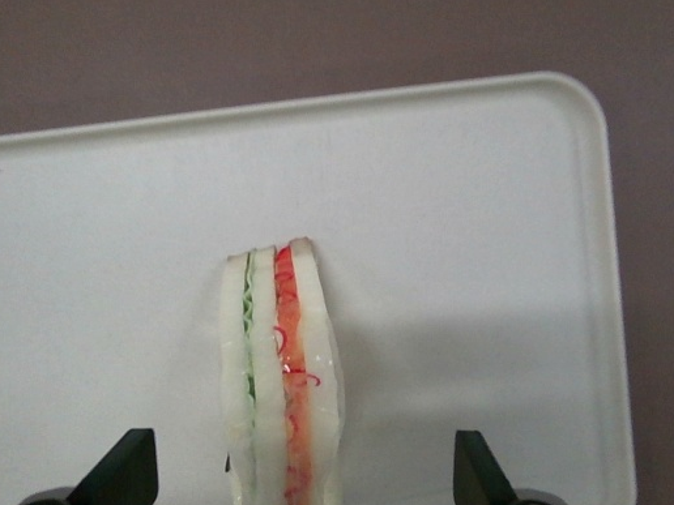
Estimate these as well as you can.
The tray floor @ column 474, row 256 lies at roughly 27 centimetres from the camera.
The vector from the sandwich @ column 281, row 401 to the tray floor @ column 474, row 256 has a length of 13 centimetres.
Along the camera's viewing axis, the spot at column 146, row 20 is 27 centimetres out.
